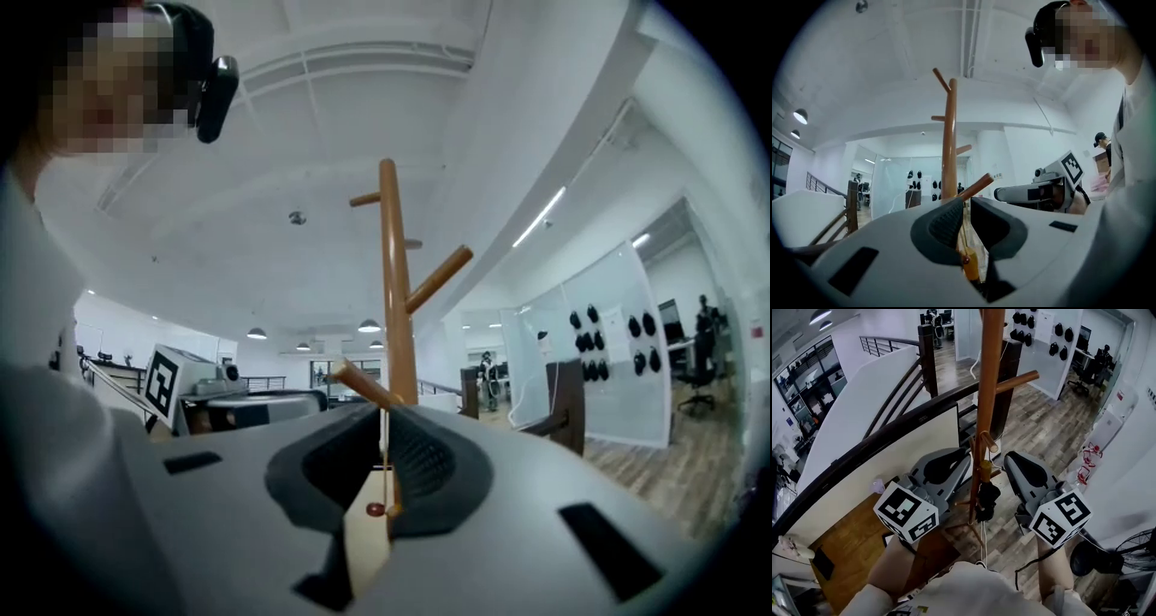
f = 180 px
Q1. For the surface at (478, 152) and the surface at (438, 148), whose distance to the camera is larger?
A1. the surface at (438, 148)

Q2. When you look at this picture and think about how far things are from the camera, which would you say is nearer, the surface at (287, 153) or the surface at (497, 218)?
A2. the surface at (497, 218)

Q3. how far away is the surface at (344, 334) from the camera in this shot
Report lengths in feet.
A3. 21.7 ft

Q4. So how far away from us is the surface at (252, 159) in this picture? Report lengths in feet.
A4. 5.1 ft

